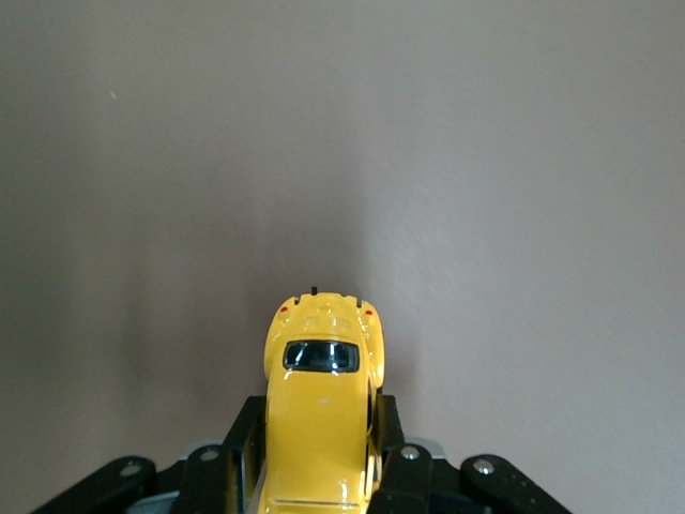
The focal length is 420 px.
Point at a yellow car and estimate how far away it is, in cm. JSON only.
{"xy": [324, 356], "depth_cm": 13.9}
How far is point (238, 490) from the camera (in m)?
0.12
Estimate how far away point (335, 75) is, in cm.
19.0
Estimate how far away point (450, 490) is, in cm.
10.6
